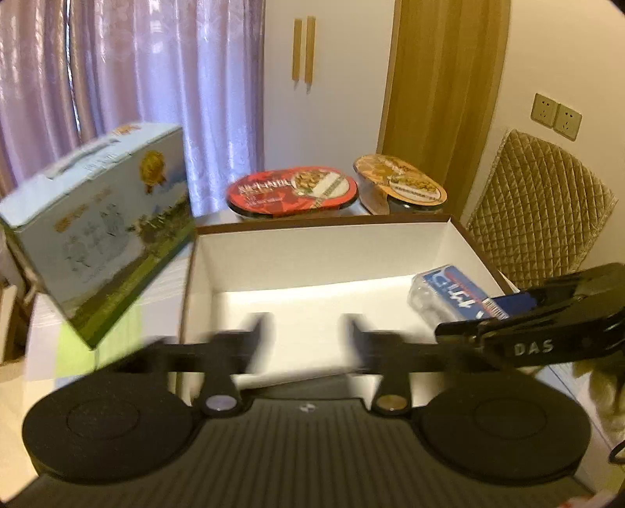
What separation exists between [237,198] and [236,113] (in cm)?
94.9

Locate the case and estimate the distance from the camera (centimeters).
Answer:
[449,291], 21.0 centimeters

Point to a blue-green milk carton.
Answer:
(98, 223)

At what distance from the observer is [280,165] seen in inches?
49.12

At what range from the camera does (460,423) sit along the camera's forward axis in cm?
4.8

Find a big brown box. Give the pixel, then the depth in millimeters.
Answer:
(324, 224), 355 millimeters

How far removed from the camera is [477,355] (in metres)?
0.078

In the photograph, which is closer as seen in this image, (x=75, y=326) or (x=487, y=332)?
(x=487, y=332)

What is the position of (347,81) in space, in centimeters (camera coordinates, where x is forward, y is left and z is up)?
(67.2, -10.5, 44.0)

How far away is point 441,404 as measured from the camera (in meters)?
0.055

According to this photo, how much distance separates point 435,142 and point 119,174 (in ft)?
2.478

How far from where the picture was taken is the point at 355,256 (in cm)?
39.7

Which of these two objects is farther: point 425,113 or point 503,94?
point 503,94

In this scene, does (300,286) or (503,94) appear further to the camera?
(503,94)

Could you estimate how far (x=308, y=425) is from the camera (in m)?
0.053

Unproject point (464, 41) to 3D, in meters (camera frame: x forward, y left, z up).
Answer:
(0.543, -0.419, 0.554)

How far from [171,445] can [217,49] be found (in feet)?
4.340

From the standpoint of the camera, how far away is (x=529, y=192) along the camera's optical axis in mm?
691

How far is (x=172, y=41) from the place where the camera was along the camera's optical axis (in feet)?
2.847

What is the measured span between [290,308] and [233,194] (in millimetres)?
196
